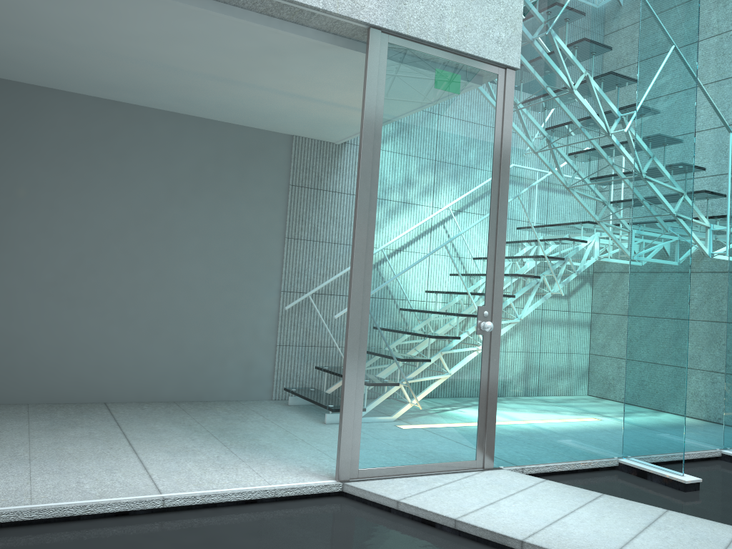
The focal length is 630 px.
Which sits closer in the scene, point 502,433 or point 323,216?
point 502,433

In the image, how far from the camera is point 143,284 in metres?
4.29

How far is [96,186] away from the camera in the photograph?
13.7ft

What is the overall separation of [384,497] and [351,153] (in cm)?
305

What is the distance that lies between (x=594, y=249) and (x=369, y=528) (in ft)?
6.62

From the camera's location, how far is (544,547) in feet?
7.11

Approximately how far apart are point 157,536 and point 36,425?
1.61 meters

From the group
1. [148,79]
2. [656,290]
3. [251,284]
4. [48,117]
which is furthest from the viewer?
[251,284]

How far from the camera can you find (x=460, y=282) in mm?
3110

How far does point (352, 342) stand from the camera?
2.81 m

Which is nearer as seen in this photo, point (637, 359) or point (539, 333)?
point (539, 333)

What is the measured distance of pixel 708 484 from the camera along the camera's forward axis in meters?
3.39

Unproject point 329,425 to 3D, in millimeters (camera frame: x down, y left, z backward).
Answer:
(1074, 228, -3931)

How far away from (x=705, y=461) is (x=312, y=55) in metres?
3.39

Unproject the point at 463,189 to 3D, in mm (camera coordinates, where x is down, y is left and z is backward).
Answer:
(-311, -483, -3136)

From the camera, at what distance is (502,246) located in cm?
323

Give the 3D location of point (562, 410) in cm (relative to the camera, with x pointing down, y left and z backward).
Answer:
(85, -105, -340)

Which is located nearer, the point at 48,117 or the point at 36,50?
the point at 36,50

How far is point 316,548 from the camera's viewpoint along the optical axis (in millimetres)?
2169

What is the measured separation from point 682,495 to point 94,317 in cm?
358

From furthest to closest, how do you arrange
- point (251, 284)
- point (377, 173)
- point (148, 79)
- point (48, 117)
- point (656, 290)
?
point (251, 284), point (48, 117), point (148, 79), point (656, 290), point (377, 173)

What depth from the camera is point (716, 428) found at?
4025mm

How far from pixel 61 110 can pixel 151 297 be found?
4.39ft
